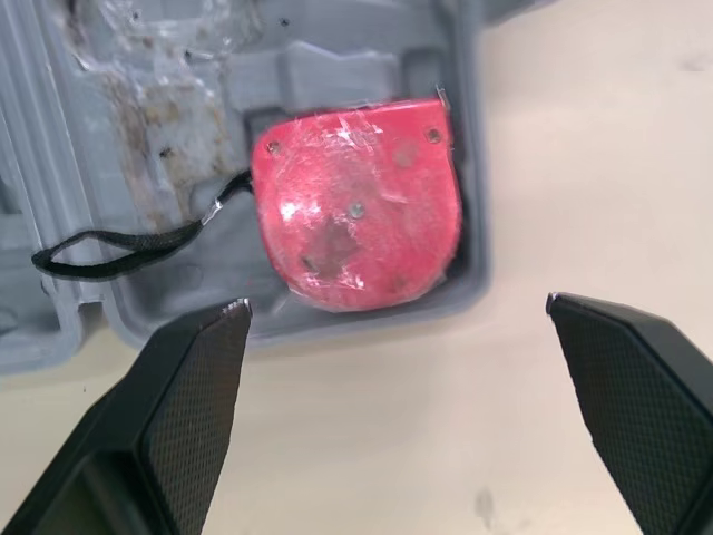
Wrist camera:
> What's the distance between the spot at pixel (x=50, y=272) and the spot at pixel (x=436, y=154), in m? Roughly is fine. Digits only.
0.12
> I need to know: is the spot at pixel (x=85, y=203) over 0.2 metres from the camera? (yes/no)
No.
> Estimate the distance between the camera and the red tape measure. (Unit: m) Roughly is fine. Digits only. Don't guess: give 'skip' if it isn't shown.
0.13
